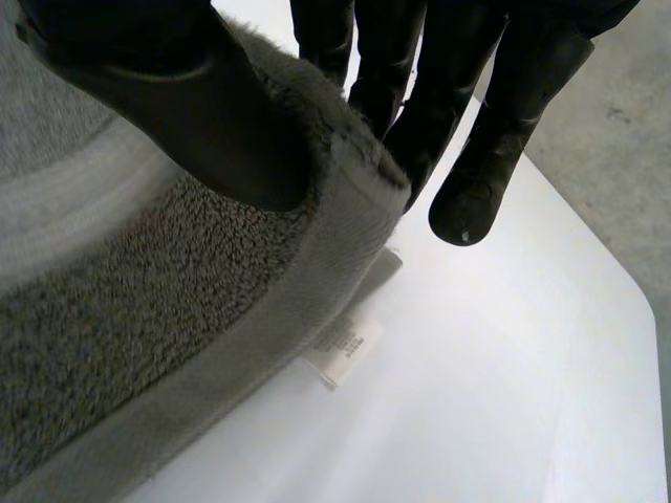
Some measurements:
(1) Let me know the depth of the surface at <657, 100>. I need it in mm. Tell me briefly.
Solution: Looks like 465 mm.
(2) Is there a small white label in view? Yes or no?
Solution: Yes.
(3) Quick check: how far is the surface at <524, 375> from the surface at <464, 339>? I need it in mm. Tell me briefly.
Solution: 60 mm
